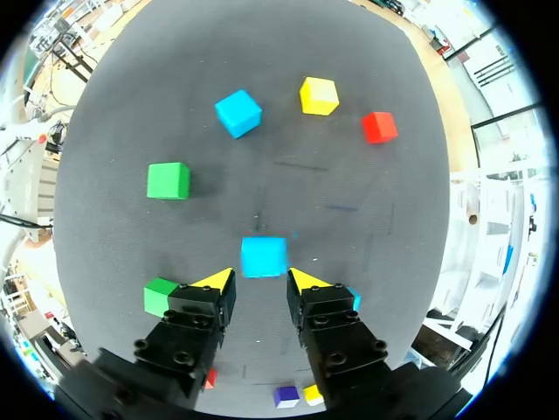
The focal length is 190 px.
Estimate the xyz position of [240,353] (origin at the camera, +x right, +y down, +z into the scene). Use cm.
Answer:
(-3.2, 18.4, 16.9)

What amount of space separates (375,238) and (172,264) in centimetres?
22.7

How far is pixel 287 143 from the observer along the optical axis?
7.05 inches

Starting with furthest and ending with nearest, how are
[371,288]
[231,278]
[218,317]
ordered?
[371,288] > [231,278] > [218,317]

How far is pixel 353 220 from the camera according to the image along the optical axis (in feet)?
0.609

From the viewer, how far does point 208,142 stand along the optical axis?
0.170 m

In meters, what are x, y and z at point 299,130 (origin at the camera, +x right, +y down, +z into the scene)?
(0.033, -0.076, 0.181)

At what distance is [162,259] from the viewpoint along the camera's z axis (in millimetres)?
163

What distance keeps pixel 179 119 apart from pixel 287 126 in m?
0.116

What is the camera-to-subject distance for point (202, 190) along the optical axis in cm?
16.9

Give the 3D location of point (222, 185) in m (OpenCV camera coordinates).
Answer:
(-0.042, -0.017, 0.171)

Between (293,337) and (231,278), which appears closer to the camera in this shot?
(231,278)

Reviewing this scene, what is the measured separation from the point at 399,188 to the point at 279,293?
0.642 feet

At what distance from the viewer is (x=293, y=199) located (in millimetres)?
179

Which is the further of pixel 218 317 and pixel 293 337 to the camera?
pixel 293 337

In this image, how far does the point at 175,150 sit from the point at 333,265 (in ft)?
0.668

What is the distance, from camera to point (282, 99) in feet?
0.589

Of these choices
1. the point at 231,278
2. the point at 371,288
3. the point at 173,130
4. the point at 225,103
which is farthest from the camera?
the point at 371,288

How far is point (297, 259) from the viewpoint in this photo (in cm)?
17.8

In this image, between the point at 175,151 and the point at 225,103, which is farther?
the point at 175,151

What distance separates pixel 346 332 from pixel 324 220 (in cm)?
13.6

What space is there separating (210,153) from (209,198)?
4.4cm

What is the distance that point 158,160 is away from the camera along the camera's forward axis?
164 millimetres
